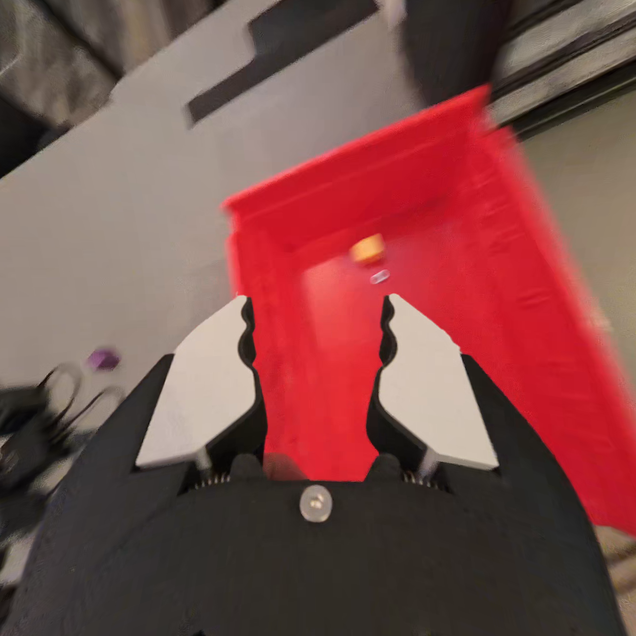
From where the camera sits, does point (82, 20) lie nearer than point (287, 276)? no
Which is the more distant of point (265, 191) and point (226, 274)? point (226, 274)
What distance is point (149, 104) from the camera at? 44.3cm
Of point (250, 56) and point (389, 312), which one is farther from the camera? point (250, 56)
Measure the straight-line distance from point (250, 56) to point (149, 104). 18.9cm
